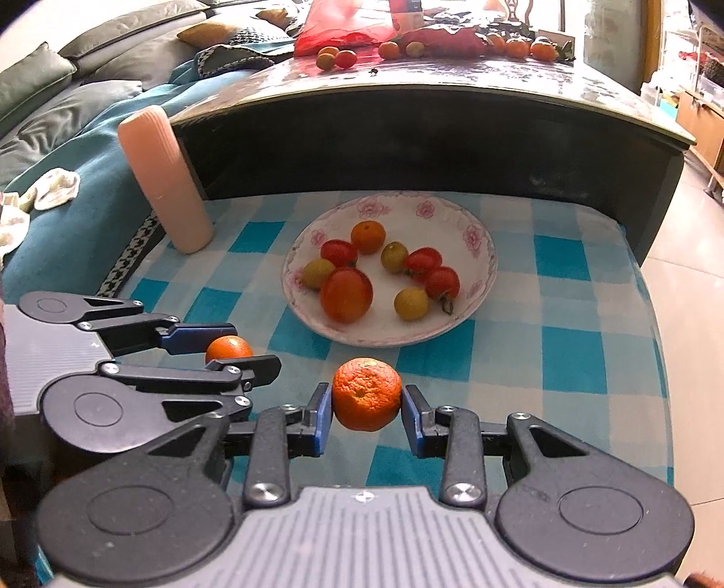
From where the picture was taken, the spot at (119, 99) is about 60 centimetres away.
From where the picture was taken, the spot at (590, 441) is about 18 centimetres away.
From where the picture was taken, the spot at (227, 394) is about 13 centimetres away.
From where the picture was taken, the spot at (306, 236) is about 31 centimetres away.
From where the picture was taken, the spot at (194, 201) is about 34 centimetres away.
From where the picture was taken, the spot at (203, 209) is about 36 centimetres away.
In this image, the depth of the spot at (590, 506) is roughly 4 centimetres.
